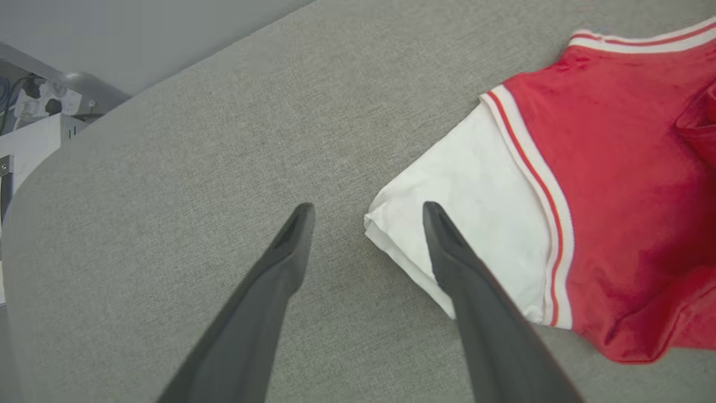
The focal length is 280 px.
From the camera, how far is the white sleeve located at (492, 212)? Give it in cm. Looks like 17.7 centimetres.
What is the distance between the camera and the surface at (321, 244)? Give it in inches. 7.6 inches or so.
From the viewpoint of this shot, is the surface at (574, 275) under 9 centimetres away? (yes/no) No
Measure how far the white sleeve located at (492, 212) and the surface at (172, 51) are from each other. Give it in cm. About 54.6 centimetres.
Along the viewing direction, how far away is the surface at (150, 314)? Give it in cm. I'd estimate 20.1 centimetres.
